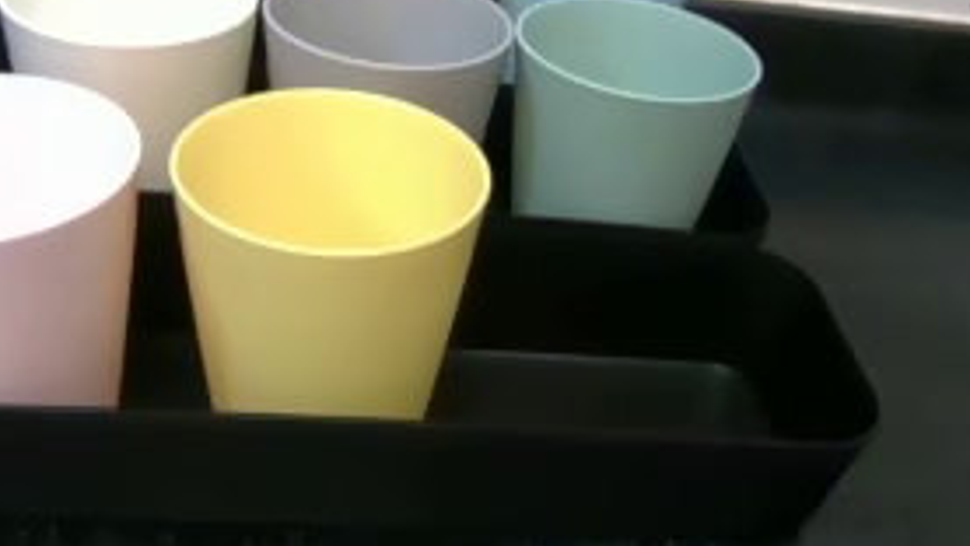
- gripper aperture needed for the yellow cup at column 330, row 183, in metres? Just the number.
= 0.066
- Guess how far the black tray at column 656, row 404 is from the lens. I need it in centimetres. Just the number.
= 35.8
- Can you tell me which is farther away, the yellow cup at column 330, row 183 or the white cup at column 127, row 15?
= white cup
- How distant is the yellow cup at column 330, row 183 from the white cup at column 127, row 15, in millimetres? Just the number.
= 114
